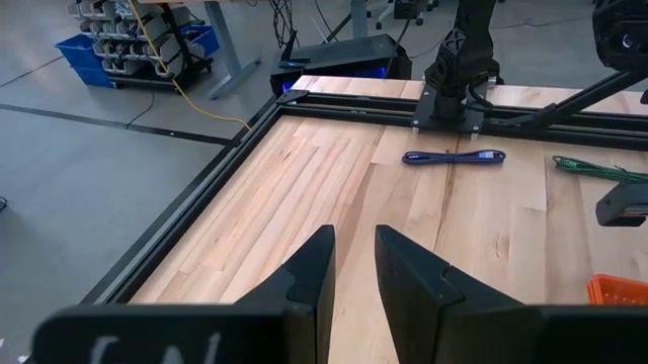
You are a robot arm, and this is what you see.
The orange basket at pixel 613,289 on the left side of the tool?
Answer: no
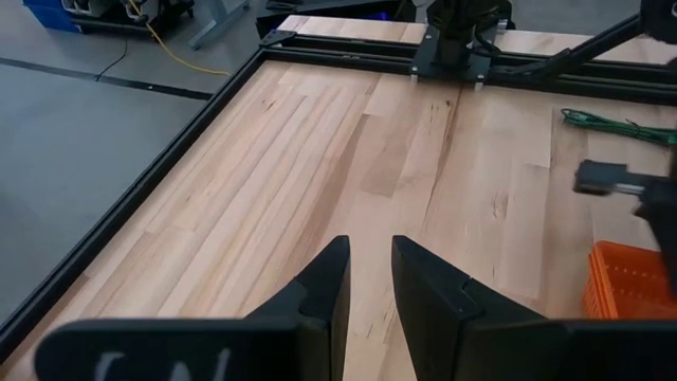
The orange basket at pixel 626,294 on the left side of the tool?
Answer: no
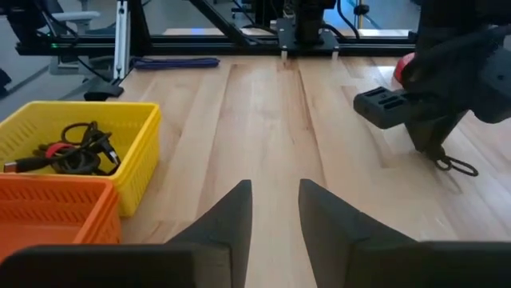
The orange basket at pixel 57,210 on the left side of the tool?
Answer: yes
